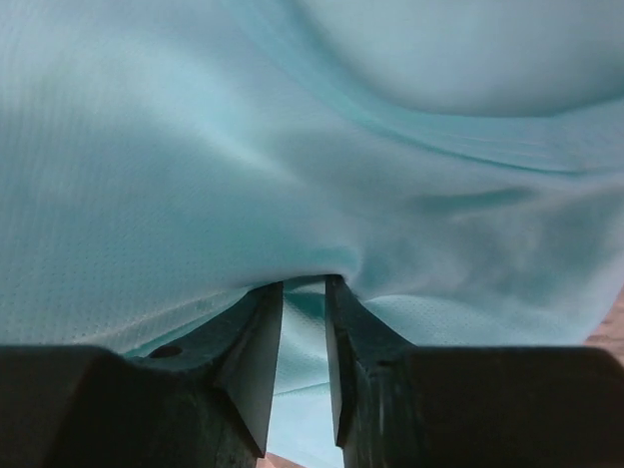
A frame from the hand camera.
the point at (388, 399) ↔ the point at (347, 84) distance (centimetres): 8.9
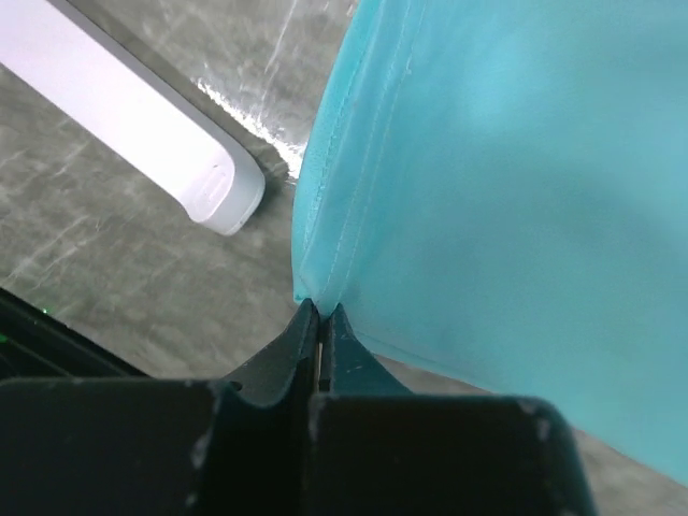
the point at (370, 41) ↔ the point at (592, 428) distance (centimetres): 20.3
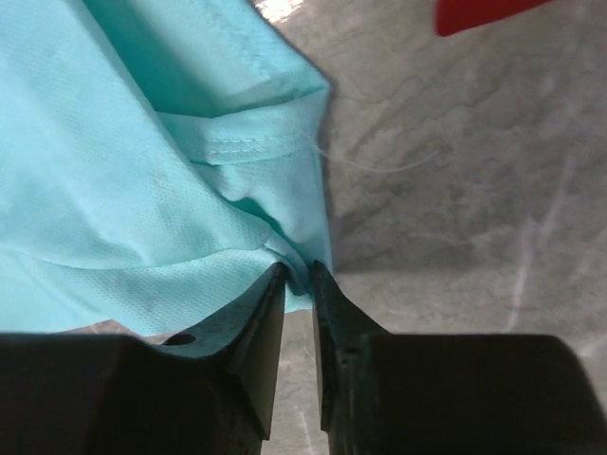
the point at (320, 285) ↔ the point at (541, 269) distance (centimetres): 7.8
